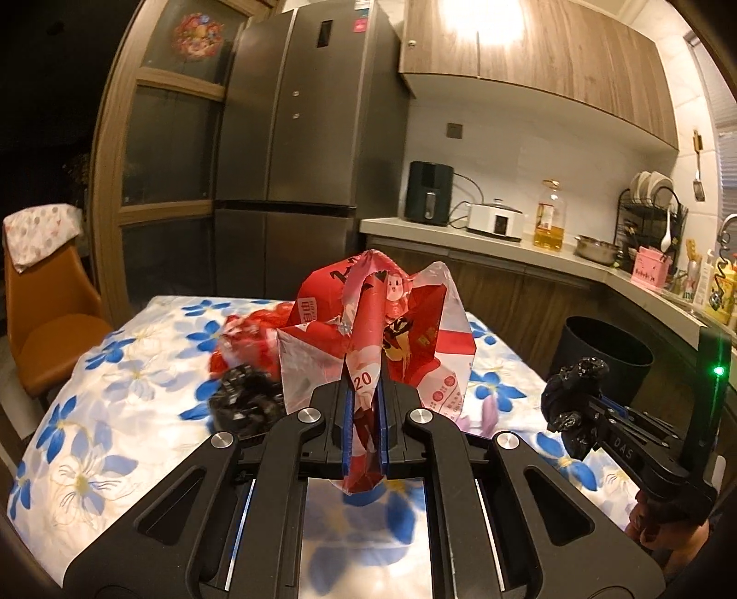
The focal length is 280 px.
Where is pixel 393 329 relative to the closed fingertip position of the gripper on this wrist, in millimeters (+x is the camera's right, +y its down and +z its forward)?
(14, -17, 9)

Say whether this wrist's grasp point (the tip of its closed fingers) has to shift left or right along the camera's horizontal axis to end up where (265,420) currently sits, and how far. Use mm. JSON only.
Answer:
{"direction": "left", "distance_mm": 87}

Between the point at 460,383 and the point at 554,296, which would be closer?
the point at 460,383

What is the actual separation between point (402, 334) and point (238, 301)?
51.2 cm

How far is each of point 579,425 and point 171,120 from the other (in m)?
1.51

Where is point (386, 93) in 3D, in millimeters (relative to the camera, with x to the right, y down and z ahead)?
(89, -854, 981)

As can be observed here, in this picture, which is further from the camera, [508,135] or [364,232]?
[508,135]

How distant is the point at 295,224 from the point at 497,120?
3.984ft

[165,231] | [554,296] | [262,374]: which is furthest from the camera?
[165,231]

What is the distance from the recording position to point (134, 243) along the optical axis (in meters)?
0.84

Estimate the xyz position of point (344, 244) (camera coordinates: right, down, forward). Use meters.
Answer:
(-0.074, -0.169, 0.971)

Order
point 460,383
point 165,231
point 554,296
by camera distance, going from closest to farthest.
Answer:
point 460,383, point 554,296, point 165,231

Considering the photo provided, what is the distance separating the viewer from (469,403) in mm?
321

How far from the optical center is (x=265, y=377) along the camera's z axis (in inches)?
10.02

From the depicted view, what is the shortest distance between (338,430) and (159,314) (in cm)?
54.1

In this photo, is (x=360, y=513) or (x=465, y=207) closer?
(x=360, y=513)

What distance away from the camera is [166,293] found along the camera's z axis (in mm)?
1074

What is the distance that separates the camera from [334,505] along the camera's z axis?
179 mm

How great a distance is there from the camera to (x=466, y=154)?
1.32 meters

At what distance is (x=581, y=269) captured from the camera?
0.79 meters

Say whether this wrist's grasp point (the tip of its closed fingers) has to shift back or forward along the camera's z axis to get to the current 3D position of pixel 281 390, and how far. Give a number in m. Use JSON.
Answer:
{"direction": "forward", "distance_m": 0.133}

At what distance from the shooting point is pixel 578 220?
118.9 cm

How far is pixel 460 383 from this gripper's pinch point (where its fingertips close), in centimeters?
5.1

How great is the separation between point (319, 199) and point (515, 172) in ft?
3.48

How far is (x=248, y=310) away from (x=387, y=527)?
18.13 inches

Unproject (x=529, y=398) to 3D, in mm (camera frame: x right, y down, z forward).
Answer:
(239, 153, 339)

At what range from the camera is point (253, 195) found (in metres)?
1.04
